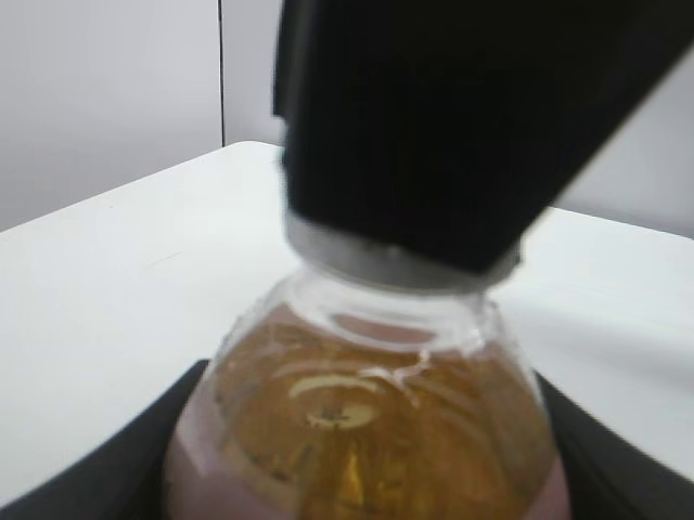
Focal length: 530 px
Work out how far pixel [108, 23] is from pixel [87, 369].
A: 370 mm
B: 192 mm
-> A
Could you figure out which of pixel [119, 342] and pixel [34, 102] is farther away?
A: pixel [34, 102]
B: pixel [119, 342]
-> A
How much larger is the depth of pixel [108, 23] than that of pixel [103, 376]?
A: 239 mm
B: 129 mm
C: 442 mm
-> A
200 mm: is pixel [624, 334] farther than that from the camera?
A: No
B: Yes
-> B
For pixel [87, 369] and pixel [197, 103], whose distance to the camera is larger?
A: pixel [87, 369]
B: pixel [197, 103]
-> B
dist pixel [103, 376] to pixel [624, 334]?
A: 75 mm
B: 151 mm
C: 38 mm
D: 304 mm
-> D
